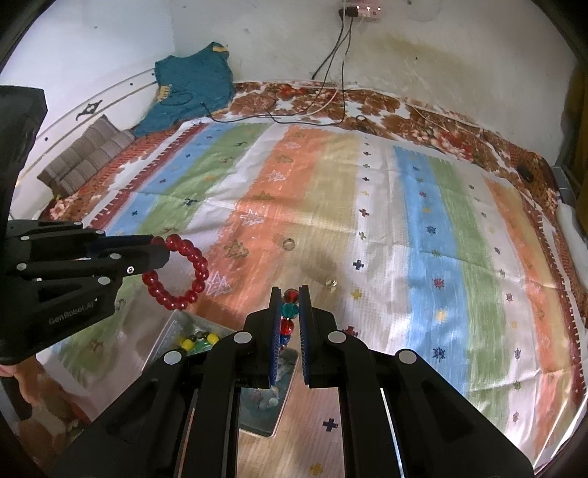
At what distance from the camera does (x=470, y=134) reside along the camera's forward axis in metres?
0.61

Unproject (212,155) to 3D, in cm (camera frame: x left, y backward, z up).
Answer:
(20.6, -52.7, 21.8)

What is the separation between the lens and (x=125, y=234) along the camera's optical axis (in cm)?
36.0

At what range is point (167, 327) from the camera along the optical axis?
19.8 cm

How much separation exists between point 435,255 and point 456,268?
0.154 ft

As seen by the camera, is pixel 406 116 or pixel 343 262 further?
pixel 406 116

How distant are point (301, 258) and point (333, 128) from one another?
49.0 centimetres

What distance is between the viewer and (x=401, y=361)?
2.40 inches

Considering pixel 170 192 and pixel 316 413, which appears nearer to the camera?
pixel 316 413

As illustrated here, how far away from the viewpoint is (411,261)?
0.33 m

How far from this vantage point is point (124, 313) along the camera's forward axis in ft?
0.80

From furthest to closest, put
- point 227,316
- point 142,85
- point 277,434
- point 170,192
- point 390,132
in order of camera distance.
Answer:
point 142,85, point 390,132, point 170,192, point 227,316, point 277,434

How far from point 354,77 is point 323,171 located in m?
0.64

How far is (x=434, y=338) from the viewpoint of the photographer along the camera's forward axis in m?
0.25

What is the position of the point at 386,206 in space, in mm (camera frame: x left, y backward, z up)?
(-180, -407, 65)

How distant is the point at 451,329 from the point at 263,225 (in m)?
0.34

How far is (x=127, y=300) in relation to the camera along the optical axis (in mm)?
257
